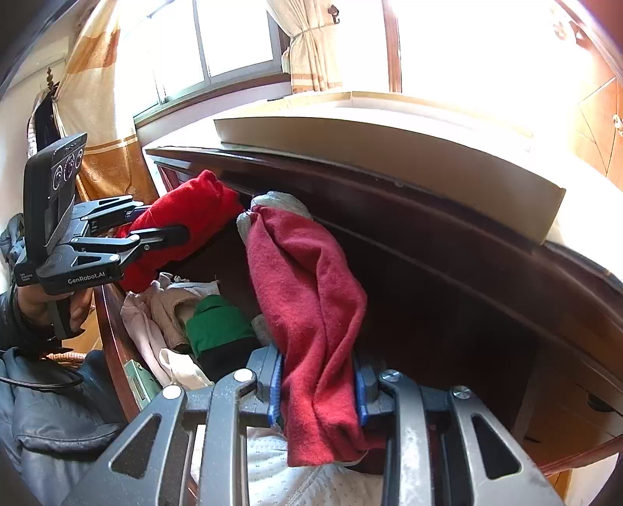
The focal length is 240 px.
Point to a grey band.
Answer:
(273, 202)

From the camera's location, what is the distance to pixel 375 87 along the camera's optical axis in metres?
0.95

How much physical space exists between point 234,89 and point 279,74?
12.66 inches

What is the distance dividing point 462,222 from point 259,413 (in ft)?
0.38

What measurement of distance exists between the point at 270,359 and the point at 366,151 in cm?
11.4

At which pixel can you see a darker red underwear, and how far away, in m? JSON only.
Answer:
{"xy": [308, 311], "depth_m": 0.096}

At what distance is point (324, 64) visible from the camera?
2.793 ft

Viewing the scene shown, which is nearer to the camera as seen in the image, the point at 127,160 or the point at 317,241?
the point at 317,241

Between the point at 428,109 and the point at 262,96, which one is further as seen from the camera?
the point at 262,96

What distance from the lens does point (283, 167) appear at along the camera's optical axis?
6.30 inches

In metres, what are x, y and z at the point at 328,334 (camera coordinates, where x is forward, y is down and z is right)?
(0.091, 0.026, 0.005)

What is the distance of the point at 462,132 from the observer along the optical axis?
21.8cm

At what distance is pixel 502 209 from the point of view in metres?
0.08

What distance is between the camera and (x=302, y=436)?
2.83 inches

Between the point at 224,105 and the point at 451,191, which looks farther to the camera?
the point at 224,105

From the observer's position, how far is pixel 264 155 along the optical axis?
6.83 inches

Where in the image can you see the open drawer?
(117, 331)

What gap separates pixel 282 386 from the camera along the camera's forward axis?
0.09m

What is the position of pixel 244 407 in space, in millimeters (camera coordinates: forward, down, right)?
(68, 46, -24)

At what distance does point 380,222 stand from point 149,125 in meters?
2.26

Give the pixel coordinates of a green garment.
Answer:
(218, 323)
